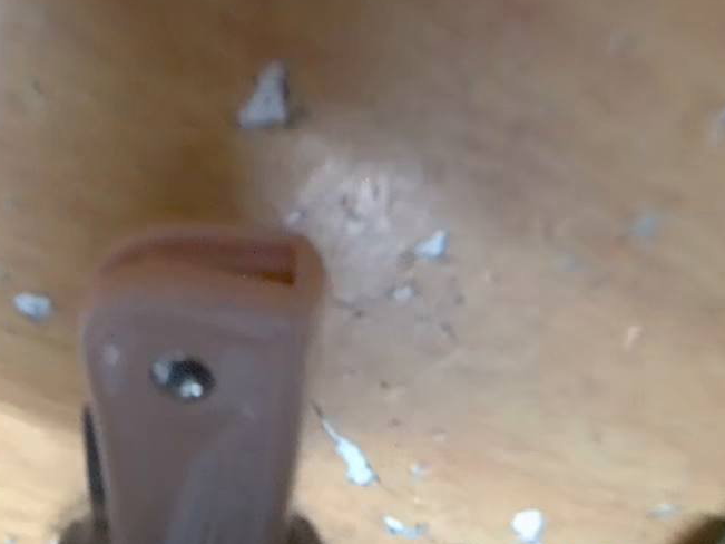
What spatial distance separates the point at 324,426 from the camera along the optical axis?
11.3cm

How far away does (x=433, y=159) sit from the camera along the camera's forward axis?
8.9 centimetres

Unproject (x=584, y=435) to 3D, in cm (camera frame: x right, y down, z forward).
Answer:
(2.9, 2.0, 12.5)

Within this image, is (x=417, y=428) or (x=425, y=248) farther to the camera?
(x=417, y=428)

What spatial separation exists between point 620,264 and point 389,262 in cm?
2.9

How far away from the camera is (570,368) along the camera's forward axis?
0.379 feet

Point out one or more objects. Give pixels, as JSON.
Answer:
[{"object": "held knife", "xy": [195, 436]}]

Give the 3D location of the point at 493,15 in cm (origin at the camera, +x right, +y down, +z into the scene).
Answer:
(1.3, -2.5, 8.0)

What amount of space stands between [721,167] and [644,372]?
0.031 metres

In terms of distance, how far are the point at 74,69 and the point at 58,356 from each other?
3.9cm

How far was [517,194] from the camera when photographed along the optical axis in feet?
0.312

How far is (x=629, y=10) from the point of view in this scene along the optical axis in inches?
3.28

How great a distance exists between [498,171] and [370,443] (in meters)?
0.044

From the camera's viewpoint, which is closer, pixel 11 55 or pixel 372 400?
pixel 11 55

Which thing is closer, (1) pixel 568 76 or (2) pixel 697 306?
(1) pixel 568 76

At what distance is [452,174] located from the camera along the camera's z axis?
0.091 m

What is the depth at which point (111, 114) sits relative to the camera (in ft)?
0.250

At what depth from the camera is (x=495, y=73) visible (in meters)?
0.084
